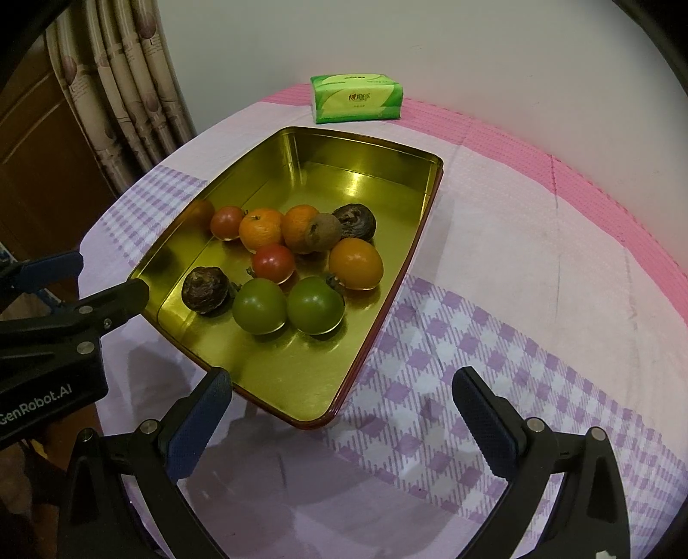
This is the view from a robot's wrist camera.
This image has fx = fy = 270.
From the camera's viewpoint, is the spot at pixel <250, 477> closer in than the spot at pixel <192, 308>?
yep

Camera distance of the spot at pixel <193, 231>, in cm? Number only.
19.8

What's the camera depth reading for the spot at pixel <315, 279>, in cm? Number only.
16.5

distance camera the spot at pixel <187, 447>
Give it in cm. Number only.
6.2

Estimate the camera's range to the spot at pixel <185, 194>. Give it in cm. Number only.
26.9

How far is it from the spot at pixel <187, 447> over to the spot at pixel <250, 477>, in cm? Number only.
9.4

